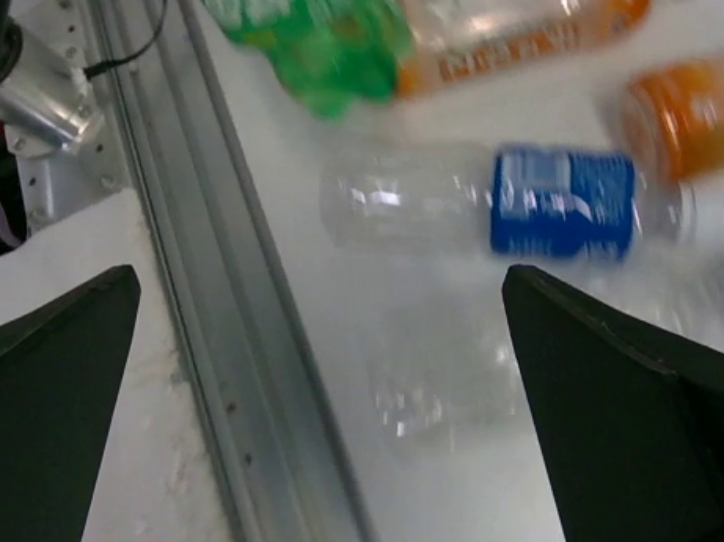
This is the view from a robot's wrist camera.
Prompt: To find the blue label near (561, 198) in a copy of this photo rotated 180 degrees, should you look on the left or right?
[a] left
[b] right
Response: a

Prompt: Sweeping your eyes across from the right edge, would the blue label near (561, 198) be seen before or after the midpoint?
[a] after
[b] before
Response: b

